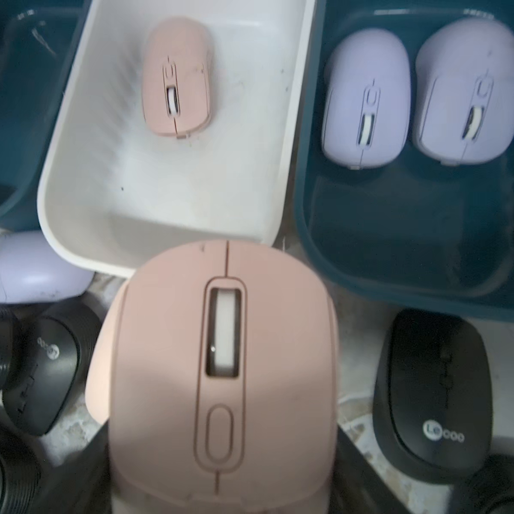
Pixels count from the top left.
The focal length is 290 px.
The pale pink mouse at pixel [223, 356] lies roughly 1.6 inches from the fingertips.
